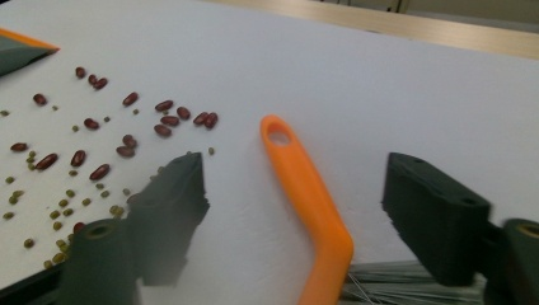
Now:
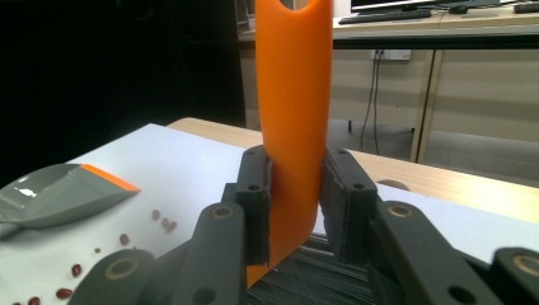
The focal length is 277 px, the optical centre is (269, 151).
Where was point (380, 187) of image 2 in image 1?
[357, 32]
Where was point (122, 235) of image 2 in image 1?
[37, 96]
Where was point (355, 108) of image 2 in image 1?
out of view
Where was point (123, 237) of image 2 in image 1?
[38, 97]
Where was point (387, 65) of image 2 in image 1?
out of view
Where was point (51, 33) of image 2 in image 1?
out of view
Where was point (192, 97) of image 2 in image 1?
out of view
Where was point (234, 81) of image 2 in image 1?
out of view
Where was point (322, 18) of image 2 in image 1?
moved
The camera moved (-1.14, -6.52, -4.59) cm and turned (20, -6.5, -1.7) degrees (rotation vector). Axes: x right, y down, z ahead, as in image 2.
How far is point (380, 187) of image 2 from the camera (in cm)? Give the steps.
Match in image 1: (357, 32)
Lens distortion: small
Without the rotation = (357, 32) rotated by (-20, 6.5, 1.7) degrees = (386, 136)
Parallax in y = 136 - 187 = -51 px
Pixels from centre = 136 - 151 = -15 px
Depth = (focal length * move down - pixels from centre * move ahead) / parallax = (277 * (-6.52) - (-15) * (-4.59)) / (-51) = (-1806.04 - 68.85) / (-51) = -1874.89 / (-51) = 36.8 cm
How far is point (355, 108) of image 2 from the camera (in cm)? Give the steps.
Match in image 1: out of view, so can't triangulate
Estimated depth ~ 147.9 cm
